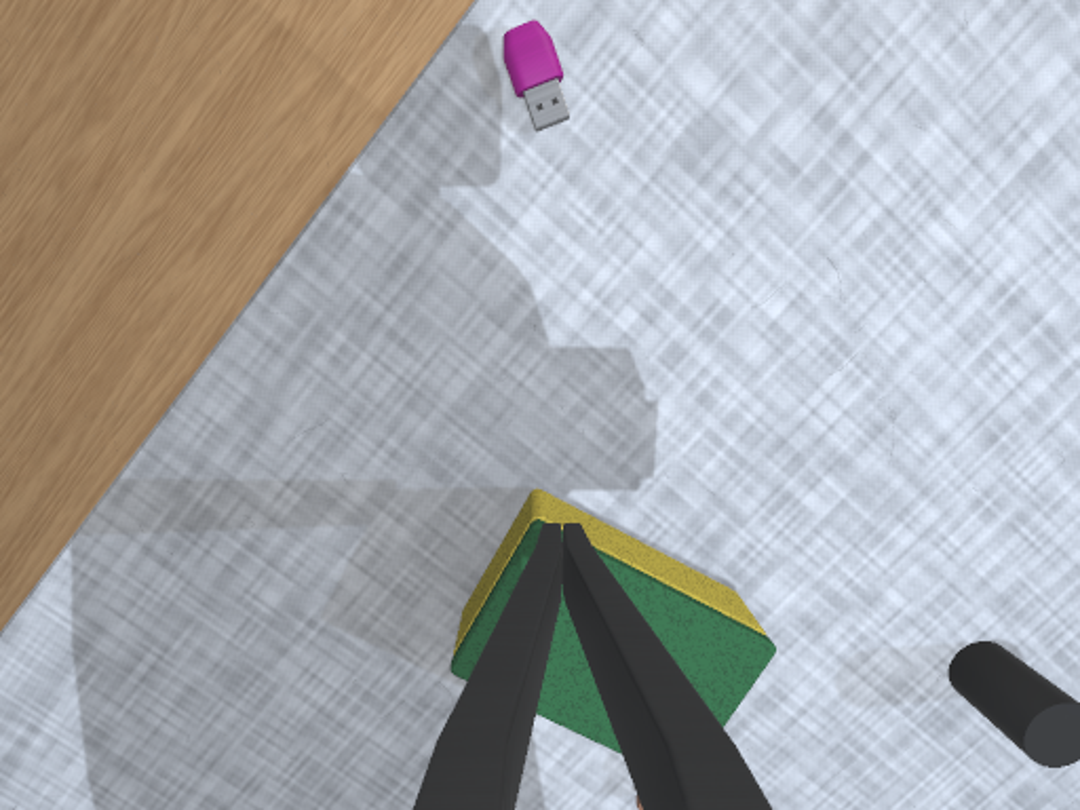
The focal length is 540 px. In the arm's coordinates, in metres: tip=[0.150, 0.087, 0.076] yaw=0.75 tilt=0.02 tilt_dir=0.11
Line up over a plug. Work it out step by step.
Plug: pixel (536, 74)
Where the gripper would land: (560, 540)
Gap right in the picture ≈ -0.010 m
Gap up in the picture ≈ 0.146 m
Picture right, in the arm's axes = (cos(yaw), sin(yaw)) = (cos(0.75), sin(0.75)) = (0.732, 0.682)
Picture up, in the arm's axes = (-sin(yaw), cos(yaw)) = (-0.682, 0.732)
Move = gap right * picture right + gap up * picture up = -0.010 * (0.732, 0.682) + 0.146 * (-0.682, 0.732) = (-0.107, 0.100) m
New position = tip + move = (0.150, 0.087) + (-0.107, 0.100) = (0.043, 0.187) m
Distance to move = sqrt((-0.107)^2 + 0.100^2) = 0.146 m
Lined up already (within 0.02 m)? 0.146 >= 0.02, so no
